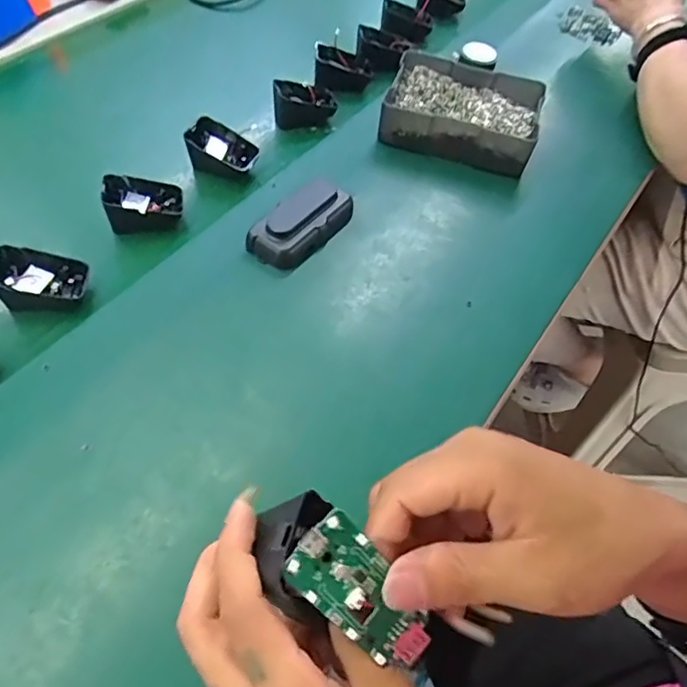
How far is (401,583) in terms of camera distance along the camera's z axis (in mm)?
211

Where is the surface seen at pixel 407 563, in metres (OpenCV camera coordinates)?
(0.024, 0.084, 0.214)

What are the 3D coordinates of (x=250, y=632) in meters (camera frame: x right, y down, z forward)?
(-0.033, 0.104, 0.201)

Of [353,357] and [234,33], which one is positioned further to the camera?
[234,33]

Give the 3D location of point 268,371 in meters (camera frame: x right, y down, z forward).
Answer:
(-0.058, 0.021, 0.433)

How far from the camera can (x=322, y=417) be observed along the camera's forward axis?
1.399ft

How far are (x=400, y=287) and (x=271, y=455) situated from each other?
186mm

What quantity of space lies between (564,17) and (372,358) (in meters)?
0.667

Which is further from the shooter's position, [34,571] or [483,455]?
[34,571]

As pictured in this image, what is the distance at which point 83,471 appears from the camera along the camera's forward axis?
371 mm

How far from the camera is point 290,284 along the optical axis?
47.8 centimetres

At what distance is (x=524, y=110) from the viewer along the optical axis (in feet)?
2.014

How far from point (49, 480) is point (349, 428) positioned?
8.22 inches

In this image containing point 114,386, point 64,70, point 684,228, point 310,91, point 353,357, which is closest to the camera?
point 114,386

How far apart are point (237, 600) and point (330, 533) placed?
4.2 cm

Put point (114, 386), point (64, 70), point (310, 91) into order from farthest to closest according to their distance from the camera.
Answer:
1. point (64, 70)
2. point (310, 91)
3. point (114, 386)

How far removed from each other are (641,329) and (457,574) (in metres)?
0.670

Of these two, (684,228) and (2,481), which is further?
(684,228)

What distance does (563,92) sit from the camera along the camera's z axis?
27.28 inches

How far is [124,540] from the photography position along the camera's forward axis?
348 mm

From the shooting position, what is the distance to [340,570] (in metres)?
0.215

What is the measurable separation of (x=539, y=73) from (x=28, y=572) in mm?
846

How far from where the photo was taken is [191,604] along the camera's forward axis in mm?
223
